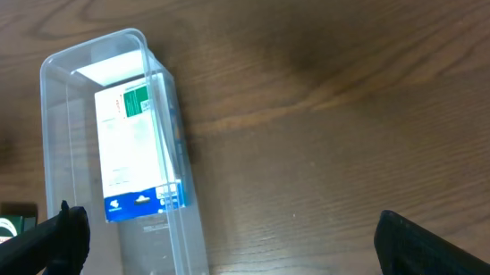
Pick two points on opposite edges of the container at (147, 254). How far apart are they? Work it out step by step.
Physical size: about 15.0 cm
Edge pixels: (46, 181), (186, 154)
Apparent size = sqrt((186 - 46)^2 + (181 - 154)^2) = 143 px
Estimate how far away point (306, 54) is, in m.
0.365
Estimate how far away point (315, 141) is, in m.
0.343
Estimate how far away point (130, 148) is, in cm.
34.8
